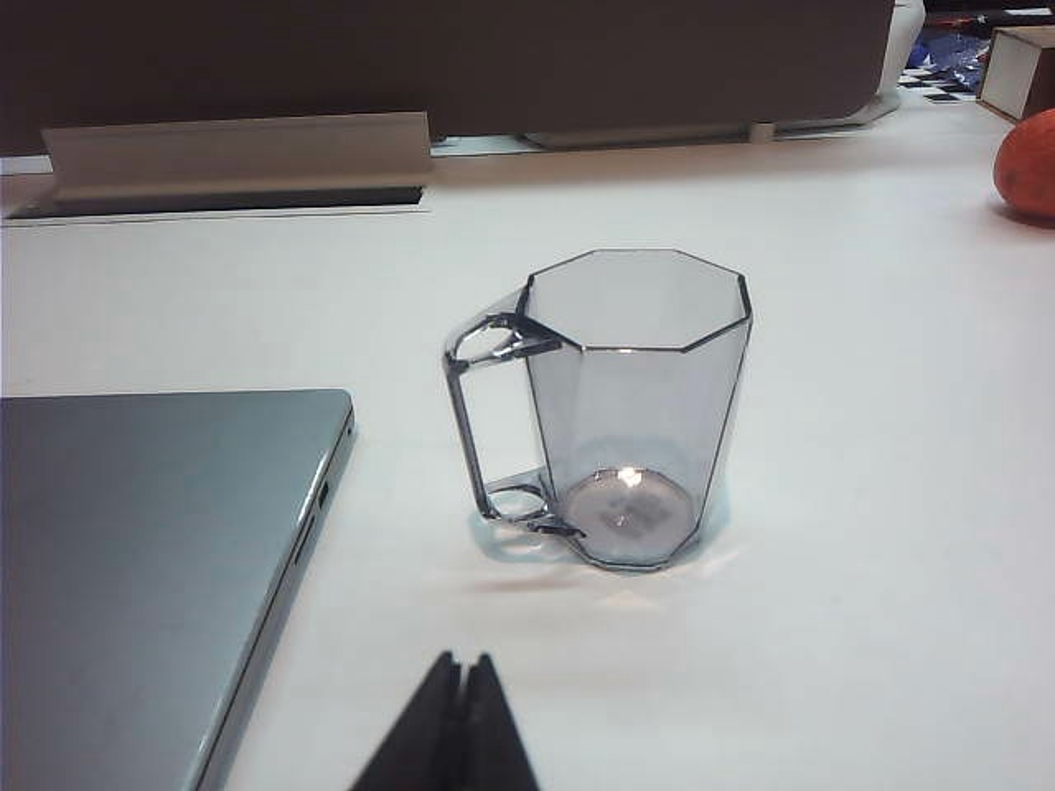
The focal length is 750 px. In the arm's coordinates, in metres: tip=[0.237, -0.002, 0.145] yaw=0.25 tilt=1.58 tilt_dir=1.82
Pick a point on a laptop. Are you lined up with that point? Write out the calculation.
Laptop: pixel (149, 546)
Where the gripper would land, going straight down: below the image
Offset right in the image: about -0.148 m
Offset up in the image: about 0.150 m
Image right, in the arm's axes = (cos(yaw), sin(yaw)) = (cos(0.25), sin(0.25)) = (0.969, 0.247)
Image up, in the arm's axes = (-sin(yaw), cos(yaw)) = (-0.247, 0.969)
Move = offset right * image right + offset up * image up = -0.148 * (0.969, 0.247) + 0.150 * (-0.247, 0.969) = (-0.180, 0.109) m
Target = tip + move = (0.237, -0.002) + (-0.180, 0.109) = (0.057, 0.107) m
Distance to move = sqrt((-0.180)^2 + 0.109^2) = 0.210 m
Lined up (within 0.02 m)? 0.210 >= 0.02, so no
